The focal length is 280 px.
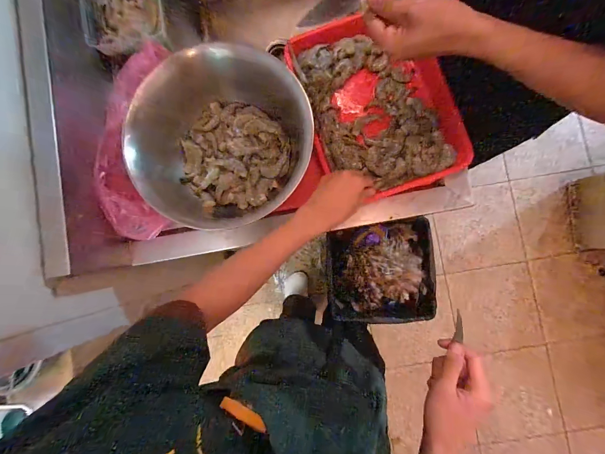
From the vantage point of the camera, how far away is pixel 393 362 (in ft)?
4.28

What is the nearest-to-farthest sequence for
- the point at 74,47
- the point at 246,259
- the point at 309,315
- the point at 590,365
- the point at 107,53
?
the point at 246,259
the point at 74,47
the point at 107,53
the point at 309,315
the point at 590,365

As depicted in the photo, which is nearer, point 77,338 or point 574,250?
point 77,338

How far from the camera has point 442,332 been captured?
1.29m

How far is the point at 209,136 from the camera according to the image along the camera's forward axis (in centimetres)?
54.8

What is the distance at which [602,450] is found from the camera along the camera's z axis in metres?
1.28

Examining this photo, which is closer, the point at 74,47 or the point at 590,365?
the point at 74,47

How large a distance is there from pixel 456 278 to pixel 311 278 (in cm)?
72.2

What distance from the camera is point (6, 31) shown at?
0.48 meters

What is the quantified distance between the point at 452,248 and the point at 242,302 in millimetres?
1293

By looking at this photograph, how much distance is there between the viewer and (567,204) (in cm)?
142.0

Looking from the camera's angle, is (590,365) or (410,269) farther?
(590,365)

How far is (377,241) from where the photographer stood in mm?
907

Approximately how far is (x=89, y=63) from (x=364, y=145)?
0.56 meters

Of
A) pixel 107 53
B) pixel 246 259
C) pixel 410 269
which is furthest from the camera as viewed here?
pixel 410 269

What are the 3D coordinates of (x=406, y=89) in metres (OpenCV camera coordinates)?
(0.210, -0.278, 0.559)

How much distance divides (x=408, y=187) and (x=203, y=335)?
1.379 ft

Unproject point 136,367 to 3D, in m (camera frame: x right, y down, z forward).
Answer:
(-0.165, 0.140, 0.276)

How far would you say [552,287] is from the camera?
141.5 cm

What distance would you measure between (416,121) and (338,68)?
191 mm

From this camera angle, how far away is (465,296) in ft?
4.53

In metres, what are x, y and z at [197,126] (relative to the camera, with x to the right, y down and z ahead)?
(-0.213, -0.204, 0.563)

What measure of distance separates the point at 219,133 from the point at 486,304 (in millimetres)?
1480
